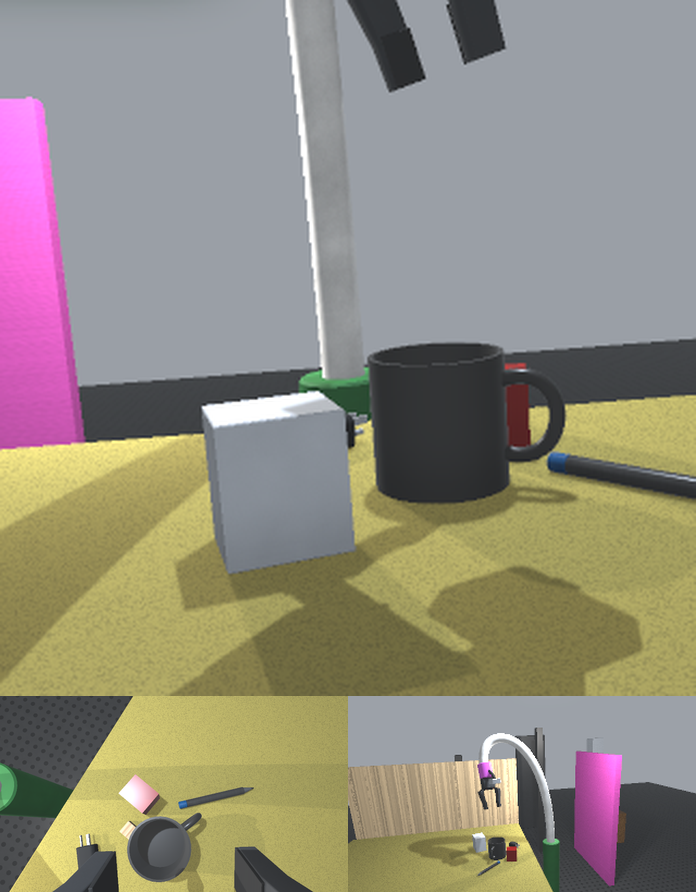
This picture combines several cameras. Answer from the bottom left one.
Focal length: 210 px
What distance is the marker at [213, 797] from the camera at?
A: 78.2 cm B: 36.4 cm
B
distance camera the plug at [85, 850]
A: 21.1 cm B: 32.9 cm C: 51.2 cm D: 13.6 cm
B
What depth does the camera see the spot at [145, 759] at?
A: 16.8 cm B: 38.2 cm C: 25.4 cm
B
